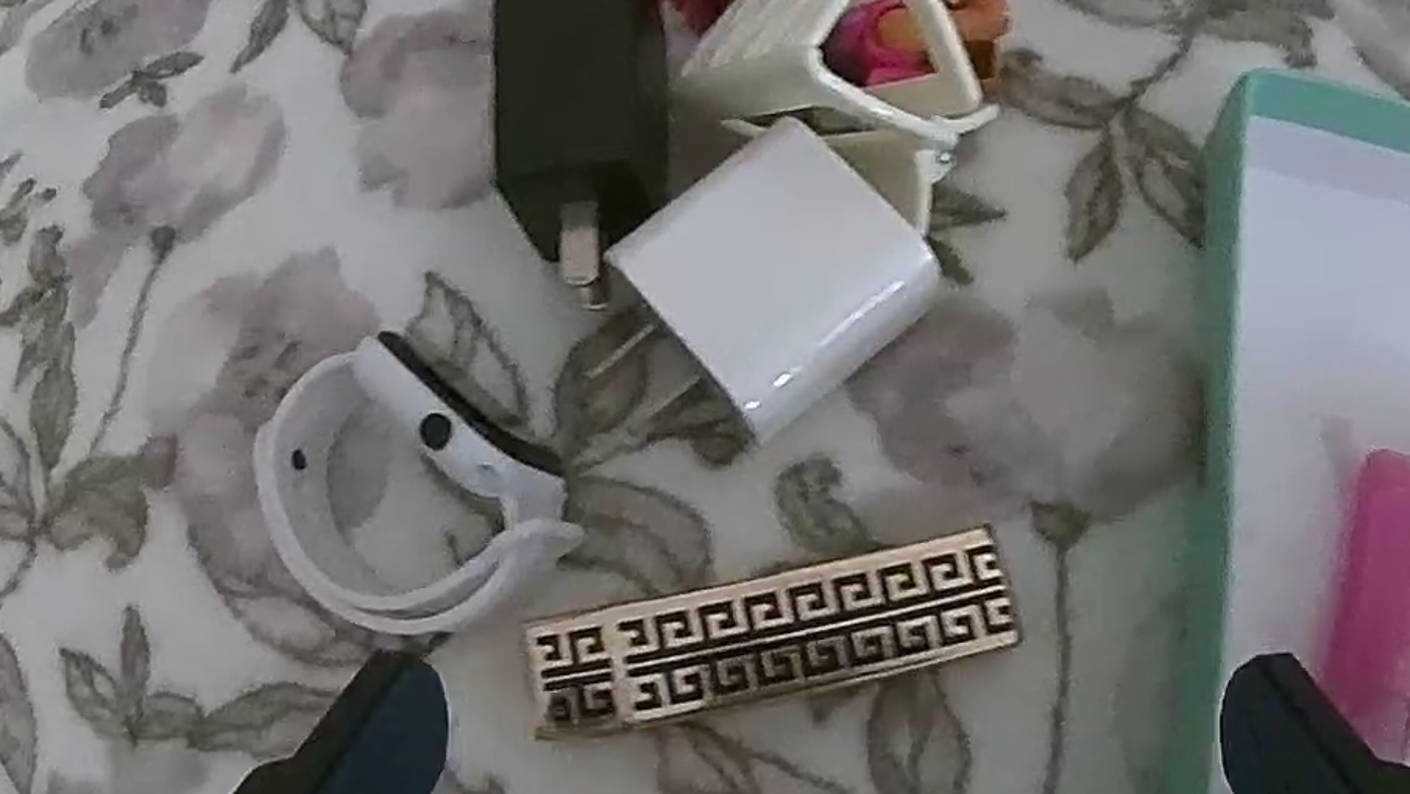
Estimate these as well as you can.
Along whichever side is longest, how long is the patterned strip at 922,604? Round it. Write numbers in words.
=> eight centimetres
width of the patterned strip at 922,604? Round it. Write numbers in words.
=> two centimetres
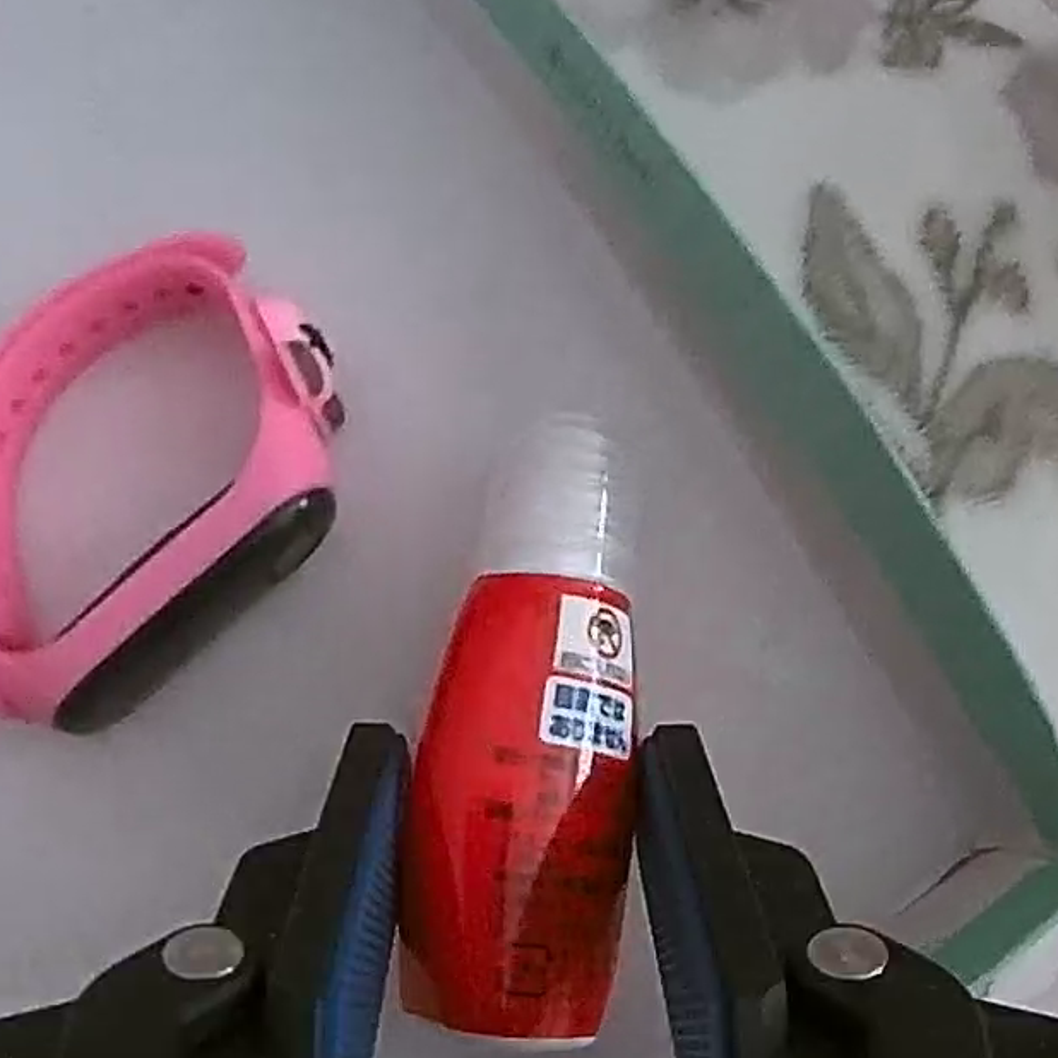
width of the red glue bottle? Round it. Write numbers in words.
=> two centimetres
